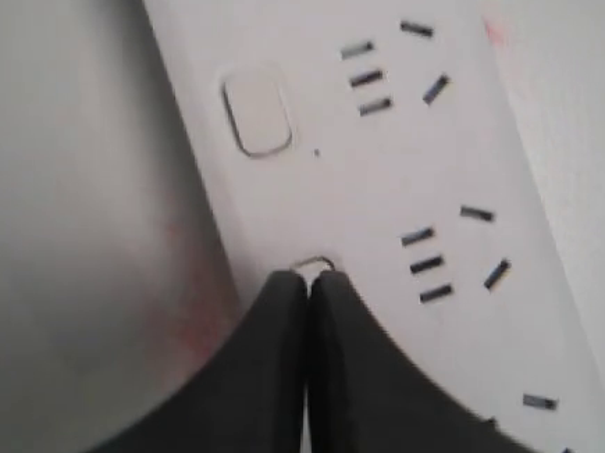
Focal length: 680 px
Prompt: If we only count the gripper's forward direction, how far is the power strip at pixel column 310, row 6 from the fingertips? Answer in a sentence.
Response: The power strip is 5.2 centimeters ahead.

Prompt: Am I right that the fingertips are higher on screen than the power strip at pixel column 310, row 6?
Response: No.

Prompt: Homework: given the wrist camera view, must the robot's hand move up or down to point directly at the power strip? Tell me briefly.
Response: Up in the wrist-cam view.

